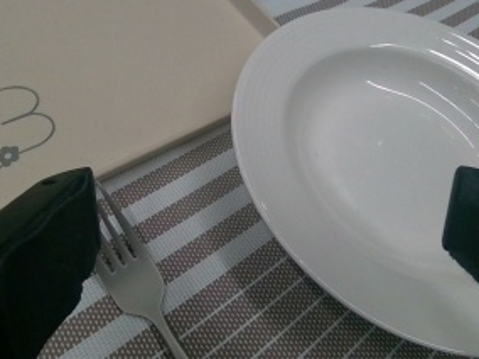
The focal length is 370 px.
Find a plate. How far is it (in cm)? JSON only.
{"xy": [380, 101], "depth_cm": 24.4}
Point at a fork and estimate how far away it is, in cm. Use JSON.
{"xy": [130, 278], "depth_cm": 17.1}
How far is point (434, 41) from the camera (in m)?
0.25
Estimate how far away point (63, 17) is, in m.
0.25
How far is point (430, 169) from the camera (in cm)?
22.0
